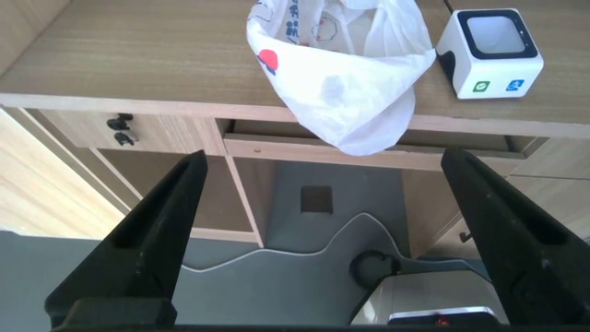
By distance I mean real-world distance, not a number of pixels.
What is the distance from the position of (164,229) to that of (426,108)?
1.338 ft

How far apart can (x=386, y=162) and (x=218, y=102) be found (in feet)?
1.005

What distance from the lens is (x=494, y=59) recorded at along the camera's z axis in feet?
1.248

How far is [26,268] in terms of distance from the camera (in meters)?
1.037

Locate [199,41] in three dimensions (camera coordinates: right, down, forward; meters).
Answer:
(-0.153, -0.222, 0.502)

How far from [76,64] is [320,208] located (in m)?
0.826

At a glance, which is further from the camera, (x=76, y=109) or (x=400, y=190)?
(x=400, y=190)

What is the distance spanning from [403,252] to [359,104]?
0.809 metres

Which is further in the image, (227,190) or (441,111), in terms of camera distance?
(227,190)

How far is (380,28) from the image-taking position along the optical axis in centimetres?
48.9

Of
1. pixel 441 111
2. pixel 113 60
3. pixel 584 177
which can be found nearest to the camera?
pixel 441 111

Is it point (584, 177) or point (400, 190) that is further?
point (400, 190)

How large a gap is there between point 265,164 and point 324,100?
0.614 meters

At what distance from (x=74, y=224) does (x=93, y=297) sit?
3.580ft

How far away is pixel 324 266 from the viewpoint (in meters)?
0.997

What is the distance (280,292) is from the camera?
96.1cm

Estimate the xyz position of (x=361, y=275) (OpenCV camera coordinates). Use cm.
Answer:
(22.7, 32.5, 97.4)

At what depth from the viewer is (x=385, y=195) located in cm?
112.2

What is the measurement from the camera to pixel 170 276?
9.7cm

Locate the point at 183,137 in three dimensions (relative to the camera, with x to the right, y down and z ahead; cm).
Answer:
(-18.5, -6.3, 52.3)

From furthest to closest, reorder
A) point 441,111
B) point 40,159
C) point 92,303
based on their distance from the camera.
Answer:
point 40,159, point 441,111, point 92,303

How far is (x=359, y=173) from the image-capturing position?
1.179 metres

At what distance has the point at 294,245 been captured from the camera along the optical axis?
103.8 cm
